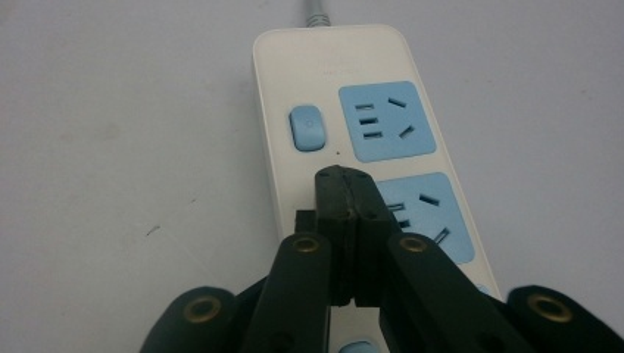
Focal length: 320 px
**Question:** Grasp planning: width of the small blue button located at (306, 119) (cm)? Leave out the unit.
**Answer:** 1

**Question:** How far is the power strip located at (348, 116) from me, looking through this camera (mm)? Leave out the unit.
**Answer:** 126

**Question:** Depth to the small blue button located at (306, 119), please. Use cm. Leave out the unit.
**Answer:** 12

